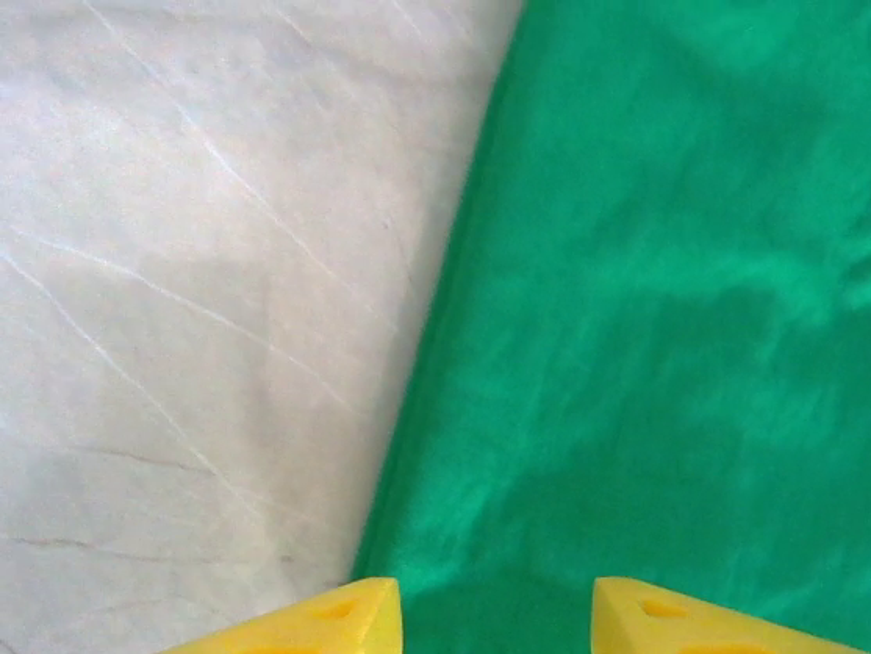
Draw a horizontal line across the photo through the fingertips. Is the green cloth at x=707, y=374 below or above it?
Above
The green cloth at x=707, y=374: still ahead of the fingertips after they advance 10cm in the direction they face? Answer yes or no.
No
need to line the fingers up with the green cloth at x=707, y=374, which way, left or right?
Right
